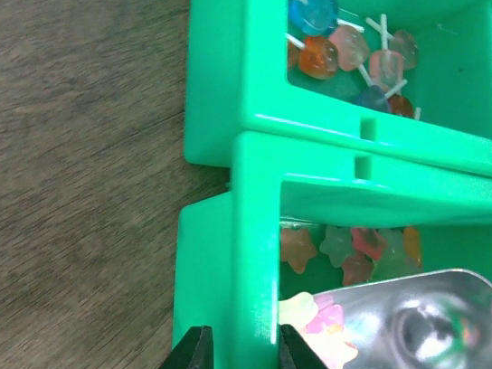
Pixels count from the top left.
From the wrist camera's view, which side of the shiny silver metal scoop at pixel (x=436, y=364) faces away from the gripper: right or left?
right
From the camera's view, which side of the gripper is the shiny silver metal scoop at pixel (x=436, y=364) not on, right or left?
left
